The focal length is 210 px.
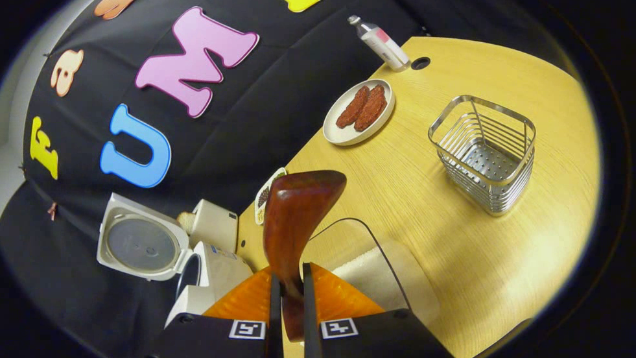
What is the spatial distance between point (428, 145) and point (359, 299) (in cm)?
27.7

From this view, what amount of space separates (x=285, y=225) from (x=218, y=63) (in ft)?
2.071

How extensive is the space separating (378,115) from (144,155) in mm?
789

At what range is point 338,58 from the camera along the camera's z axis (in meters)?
0.556

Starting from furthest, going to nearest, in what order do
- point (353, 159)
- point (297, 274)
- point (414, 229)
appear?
point (353, 159)
point (414, 229)
point (297, 274)

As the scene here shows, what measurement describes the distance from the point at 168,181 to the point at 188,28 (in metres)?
0.648

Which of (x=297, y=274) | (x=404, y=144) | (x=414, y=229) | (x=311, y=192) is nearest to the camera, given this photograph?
(x=311, y=192)

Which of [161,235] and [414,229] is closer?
[414,229]

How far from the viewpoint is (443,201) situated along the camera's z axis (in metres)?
0.230

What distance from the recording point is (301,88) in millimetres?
594

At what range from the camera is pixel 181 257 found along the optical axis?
432mm

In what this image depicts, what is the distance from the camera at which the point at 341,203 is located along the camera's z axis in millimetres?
381

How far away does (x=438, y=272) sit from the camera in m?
0.186

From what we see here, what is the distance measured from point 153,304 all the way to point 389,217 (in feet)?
4.149

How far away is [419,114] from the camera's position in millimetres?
325

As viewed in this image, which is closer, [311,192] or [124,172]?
[311,192]

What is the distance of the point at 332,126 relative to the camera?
517 millimetres

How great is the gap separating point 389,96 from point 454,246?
343 millimetres

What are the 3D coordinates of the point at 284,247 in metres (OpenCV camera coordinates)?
(-0.016, 0.038, 0.096)

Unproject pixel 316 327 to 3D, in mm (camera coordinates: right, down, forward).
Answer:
(2, 73, 68)

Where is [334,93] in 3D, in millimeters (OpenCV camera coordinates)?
(62, -316, 626)

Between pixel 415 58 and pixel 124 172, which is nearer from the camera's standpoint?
pixel 415 58

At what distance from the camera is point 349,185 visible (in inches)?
15.32
